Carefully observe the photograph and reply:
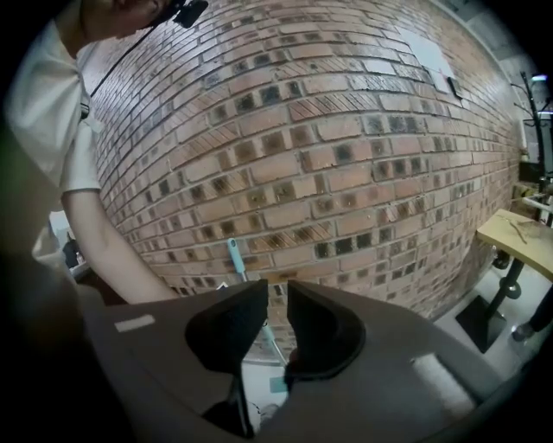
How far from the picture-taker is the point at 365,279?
0.360 meters

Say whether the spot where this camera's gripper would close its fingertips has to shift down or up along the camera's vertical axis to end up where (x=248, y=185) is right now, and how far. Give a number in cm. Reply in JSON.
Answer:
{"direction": "up", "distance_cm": 13.2}

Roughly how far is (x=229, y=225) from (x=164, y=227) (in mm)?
273

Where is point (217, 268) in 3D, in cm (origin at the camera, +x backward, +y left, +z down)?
(-40.3, 20.0, 17.3)

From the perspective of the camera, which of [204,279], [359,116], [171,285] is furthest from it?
[171,285]

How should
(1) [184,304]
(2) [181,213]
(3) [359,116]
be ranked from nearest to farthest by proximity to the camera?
(1) [184,304]
(3) [359,116]
(2) [181,213]

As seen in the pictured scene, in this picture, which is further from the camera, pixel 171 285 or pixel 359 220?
pixel 171 285

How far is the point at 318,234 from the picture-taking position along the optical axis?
1.092 feet

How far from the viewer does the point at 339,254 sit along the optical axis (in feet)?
1.127

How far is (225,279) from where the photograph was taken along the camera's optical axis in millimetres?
413

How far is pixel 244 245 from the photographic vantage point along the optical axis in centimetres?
36.4

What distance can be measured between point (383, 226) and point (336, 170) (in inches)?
8.29

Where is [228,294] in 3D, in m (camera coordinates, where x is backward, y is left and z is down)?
(-0.071, 0.029, 0.047)

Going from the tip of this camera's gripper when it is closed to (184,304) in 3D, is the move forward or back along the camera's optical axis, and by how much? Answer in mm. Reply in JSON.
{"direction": "back", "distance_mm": 54}

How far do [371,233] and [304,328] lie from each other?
344 millimetres

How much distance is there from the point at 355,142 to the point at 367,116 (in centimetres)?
8.2

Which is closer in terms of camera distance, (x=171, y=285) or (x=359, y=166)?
(x=359, y=166)

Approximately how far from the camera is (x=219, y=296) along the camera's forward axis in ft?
0.222

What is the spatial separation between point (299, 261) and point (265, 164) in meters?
0.277

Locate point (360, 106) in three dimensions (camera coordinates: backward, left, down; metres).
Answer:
(-0.228, -0.206, -0.270)

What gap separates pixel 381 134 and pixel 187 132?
518 millimetres

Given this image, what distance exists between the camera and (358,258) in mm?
342

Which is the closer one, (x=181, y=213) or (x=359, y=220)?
(x=359, y=220)

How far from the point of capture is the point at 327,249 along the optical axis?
0.343 meters

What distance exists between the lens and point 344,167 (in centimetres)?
27.8

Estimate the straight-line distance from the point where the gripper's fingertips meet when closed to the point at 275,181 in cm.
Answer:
24.3

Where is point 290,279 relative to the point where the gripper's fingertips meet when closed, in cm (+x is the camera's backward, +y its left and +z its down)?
(-27.7, -5.2, 13.9)
